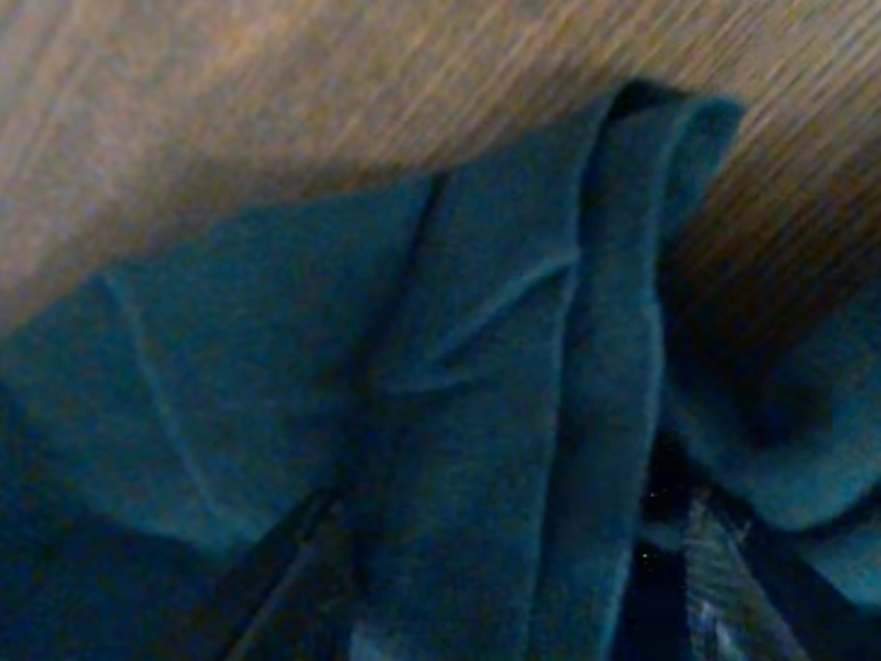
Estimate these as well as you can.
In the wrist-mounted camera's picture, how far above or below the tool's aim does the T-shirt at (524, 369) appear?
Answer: Approximately 15 mm up.
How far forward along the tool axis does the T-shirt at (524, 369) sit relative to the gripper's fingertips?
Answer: Roughly 11 mm ahead of the tips.
